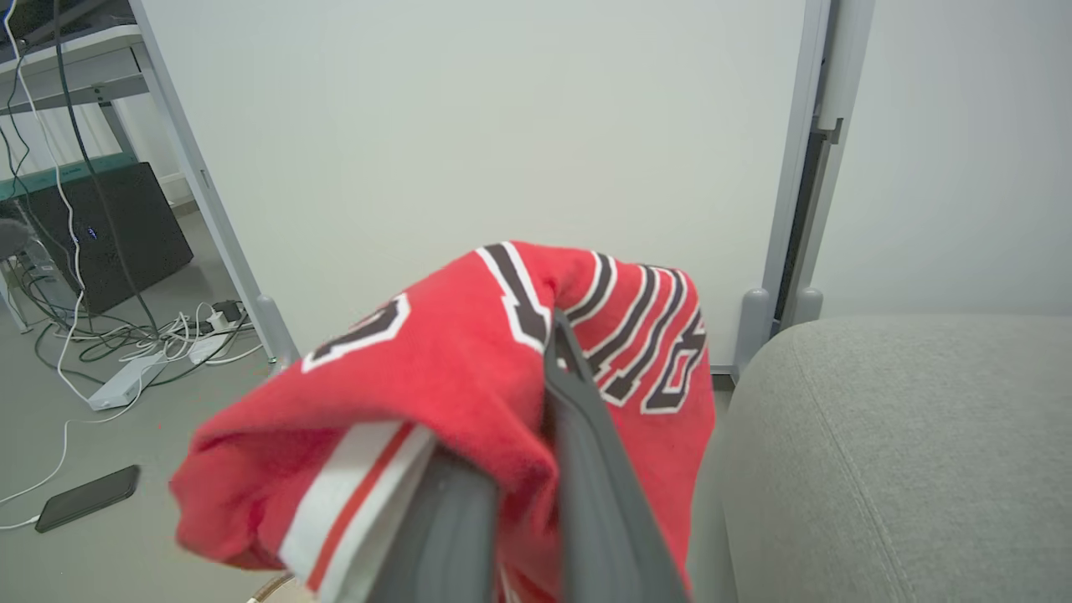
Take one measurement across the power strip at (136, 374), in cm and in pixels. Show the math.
Actual span ≈ 21.4 cm
Opposite edges: (100, 410), (160, 352)
Apparent span = √((160 - 100)² + (410 - 352)²) = 83 px
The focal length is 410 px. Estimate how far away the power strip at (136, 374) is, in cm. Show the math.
Depth = focal length × actual span / apparent span = 410 × 21.4 / 83 = 105.7 cm
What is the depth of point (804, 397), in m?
0.337
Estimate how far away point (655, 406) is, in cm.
11.5
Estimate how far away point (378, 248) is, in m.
0.739
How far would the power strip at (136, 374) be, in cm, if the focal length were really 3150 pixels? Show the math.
Depth = focal length × actual span / apparent span = 3150 × 21.4 / 83 = 812.2 cm
